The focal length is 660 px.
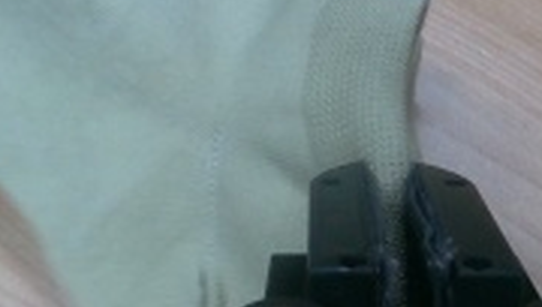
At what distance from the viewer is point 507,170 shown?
0.161m

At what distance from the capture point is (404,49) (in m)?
0.112

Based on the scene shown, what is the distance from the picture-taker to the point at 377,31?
0.111 m

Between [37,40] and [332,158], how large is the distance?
0.076 meters

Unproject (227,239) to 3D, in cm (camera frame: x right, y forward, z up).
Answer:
(-0.7, 10.8, -1.4)

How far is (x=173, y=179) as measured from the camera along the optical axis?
119mm

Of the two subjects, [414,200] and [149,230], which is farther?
[149,230]

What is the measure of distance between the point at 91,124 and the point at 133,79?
0.044 feet

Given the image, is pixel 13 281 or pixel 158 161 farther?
pixel 13 281

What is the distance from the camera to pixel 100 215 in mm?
124

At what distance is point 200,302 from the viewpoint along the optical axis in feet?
0.358

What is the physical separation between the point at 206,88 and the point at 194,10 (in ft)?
0.063

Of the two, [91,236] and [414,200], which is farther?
[91,236]

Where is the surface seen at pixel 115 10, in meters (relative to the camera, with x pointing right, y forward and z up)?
(-0.029, 0.129, 0.027)

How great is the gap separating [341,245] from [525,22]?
128mm

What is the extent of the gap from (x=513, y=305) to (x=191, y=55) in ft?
0.256

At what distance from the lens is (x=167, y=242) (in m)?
0.116

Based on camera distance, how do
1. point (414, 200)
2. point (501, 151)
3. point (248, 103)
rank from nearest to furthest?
point (414, 200) → point (248, 103) → point (501, 151)

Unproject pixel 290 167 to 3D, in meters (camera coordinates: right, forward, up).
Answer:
(0.003, 0.105, -0.002)

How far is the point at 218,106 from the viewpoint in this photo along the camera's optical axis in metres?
0.120

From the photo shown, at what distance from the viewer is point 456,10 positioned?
185 millimetres

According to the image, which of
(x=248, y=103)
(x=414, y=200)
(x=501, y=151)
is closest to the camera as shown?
(x=414, y=200)

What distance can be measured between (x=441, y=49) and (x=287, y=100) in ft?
0.283
